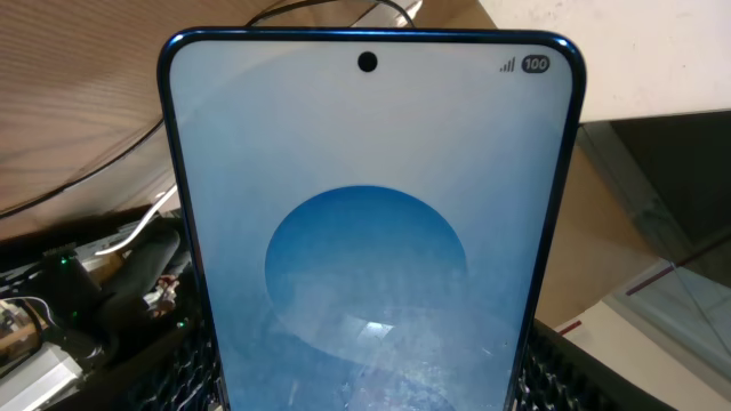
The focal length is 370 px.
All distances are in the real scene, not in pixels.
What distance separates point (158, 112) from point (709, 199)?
97.6cm

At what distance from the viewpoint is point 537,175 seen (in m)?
0.07

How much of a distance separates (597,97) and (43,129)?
2.627 ft

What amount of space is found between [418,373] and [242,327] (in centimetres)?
4.4

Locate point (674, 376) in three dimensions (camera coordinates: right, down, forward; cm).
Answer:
(153.4, 85.4, 184.0)

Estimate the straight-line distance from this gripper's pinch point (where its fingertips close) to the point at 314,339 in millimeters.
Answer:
14

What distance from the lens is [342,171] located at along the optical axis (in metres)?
0.07

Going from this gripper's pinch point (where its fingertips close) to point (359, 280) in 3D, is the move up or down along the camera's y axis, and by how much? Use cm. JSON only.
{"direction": "up", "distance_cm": 1.7}

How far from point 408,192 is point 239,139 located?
1.35 inches

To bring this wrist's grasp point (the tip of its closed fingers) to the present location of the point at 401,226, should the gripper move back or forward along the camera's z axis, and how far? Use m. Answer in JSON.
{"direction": "back", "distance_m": 0.019}

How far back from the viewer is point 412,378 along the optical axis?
0.09 m

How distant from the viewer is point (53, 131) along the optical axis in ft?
0.89

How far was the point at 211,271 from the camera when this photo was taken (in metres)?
0.08

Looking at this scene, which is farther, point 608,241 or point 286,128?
point 608,241

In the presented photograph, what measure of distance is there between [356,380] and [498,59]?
78 mm

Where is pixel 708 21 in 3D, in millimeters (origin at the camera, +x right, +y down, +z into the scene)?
(366, -199, 397)

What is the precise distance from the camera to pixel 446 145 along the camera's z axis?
0.07 meters

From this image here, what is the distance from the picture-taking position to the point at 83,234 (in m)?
0.48

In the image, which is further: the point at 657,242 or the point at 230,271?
the point at 657,242

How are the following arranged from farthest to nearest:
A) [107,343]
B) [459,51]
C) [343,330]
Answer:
[107,343], [343,330], [459,51]

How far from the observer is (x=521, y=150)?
7.0cm

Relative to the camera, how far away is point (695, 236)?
863 millimetres

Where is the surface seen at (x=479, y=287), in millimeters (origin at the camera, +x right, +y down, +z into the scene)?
(24, 18, 81)

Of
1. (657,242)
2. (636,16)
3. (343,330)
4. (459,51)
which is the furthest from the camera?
(657,242)

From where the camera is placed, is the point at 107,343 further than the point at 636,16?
No

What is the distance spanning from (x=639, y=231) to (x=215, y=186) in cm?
106.4

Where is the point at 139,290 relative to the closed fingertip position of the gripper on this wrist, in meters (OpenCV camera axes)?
(-0.286, 0.073, 0.368)
